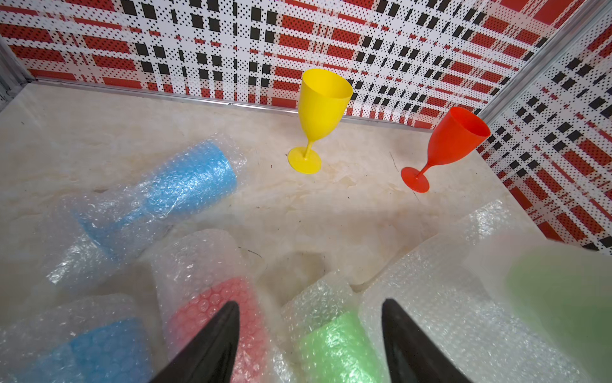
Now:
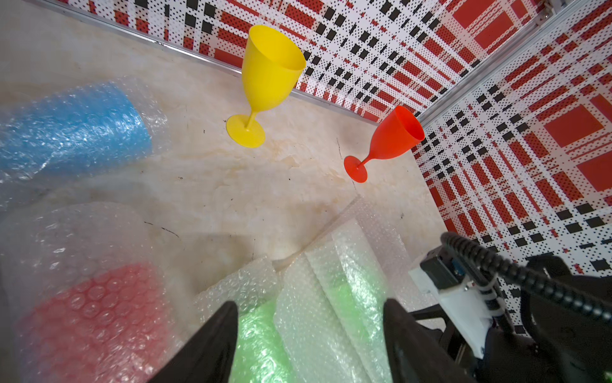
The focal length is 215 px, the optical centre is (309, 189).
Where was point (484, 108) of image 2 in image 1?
[565, 87]
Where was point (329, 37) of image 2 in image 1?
[369, 62]
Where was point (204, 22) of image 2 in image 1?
[262, 79]
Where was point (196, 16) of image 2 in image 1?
[256, 76]
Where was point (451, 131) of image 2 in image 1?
[525, 121]
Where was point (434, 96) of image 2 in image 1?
[494, 88]
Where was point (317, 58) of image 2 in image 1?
[360, 83]
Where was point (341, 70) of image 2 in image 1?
[385, 87]
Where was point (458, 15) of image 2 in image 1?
[506, 2]
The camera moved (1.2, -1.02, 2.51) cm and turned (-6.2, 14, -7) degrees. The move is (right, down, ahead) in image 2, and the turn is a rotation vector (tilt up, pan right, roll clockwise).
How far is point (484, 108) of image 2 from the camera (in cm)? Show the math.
Same point in image 1: (565, 87)
Lens distortion: small
Corrected for the turn = (565, 87) rotated by (6.2, -14, 7) degrees = (482, 107)
Shift in x = 482 - 484 = -2 px, too small to triangulate
Depth ≈ 66.3 cm
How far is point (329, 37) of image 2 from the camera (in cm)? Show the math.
Same point in image 1: (369, 62)
Lens distortion: small, but non-square pixels can throw off triangulation
Depth ≈ 52.0 cm
